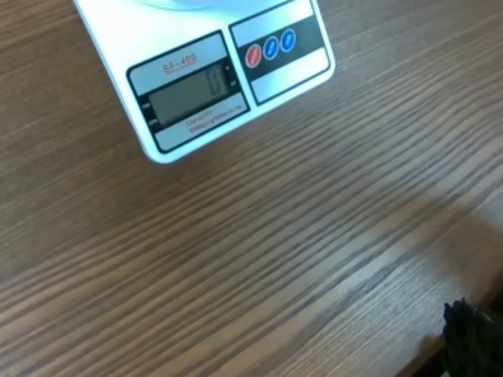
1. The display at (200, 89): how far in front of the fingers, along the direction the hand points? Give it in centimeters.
22 centimeters.
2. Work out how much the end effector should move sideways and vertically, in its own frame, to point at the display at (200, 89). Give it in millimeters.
Left 18 millimeters and down 27 millimeters.
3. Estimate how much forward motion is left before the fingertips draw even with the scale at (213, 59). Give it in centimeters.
23 centimeters.
